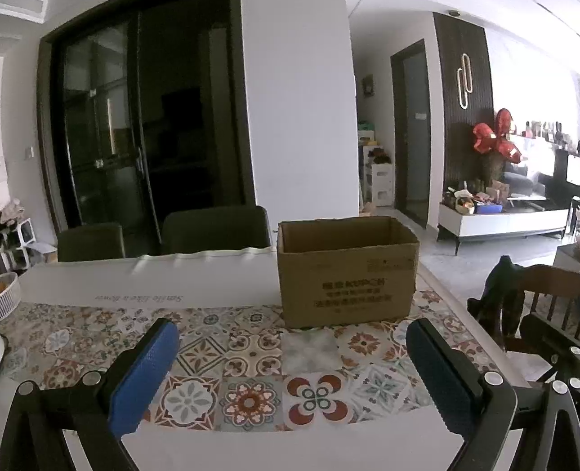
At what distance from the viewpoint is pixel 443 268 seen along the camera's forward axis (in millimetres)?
2017

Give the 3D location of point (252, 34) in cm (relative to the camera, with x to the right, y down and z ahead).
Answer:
(-20.9, -109.7, 121.1)

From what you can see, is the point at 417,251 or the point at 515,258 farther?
the point at 515,258

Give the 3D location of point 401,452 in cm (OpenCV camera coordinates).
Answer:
(13.0, 25.3, 22.9)

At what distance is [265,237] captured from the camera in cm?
86.2

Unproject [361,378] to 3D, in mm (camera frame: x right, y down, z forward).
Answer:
(103, 206, 352)

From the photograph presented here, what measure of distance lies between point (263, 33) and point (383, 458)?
1702 mm

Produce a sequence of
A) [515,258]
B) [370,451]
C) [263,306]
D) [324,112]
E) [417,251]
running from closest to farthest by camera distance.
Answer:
[370,451], [417,251], [263,306], [324,112], [515,258]

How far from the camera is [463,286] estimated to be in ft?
5.725

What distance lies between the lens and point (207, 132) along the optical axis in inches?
62.40

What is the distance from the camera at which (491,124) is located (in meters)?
2.095

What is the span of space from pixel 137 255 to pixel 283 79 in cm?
150.5

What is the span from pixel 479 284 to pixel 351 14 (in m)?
2.824

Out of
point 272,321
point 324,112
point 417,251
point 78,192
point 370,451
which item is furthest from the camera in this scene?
point 78,192

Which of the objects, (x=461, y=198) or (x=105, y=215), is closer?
(x=105, y=215)

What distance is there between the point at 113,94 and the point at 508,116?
3399 millimetres

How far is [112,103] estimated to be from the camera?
4.537 ft

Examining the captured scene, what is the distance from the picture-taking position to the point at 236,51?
124.7cm

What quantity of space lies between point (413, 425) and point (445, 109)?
263.8 cm

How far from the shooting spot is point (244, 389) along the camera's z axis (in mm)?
351

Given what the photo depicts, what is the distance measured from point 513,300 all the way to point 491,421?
628 mm

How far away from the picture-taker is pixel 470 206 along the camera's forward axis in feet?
6.544

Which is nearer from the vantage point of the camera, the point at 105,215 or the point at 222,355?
the point at 222,355
